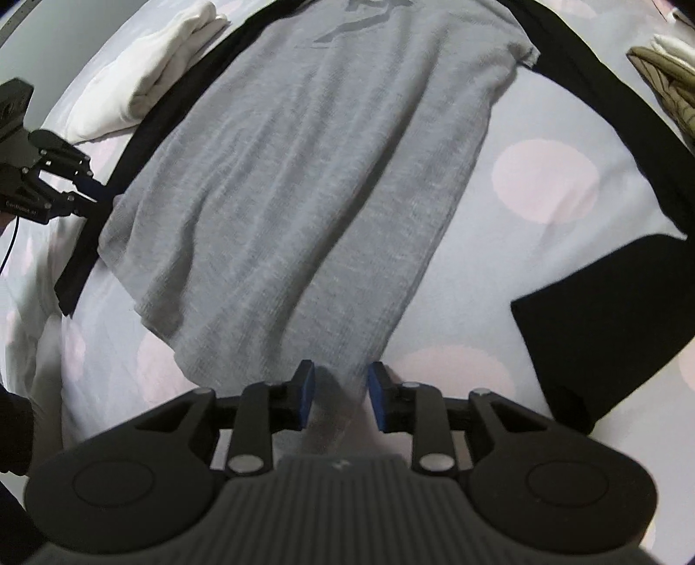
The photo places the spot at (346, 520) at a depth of 43 millimeters.
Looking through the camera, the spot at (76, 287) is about 280 millimeters away.
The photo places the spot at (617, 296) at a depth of 136 millimeters.
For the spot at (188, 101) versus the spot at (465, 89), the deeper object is the spot at (188, 101).
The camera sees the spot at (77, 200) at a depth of 224 millimeters.
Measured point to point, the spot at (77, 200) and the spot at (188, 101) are 156 millimeters apart.
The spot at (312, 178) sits 205 millimeters from the camera.
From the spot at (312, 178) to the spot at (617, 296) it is 204 millimeters.
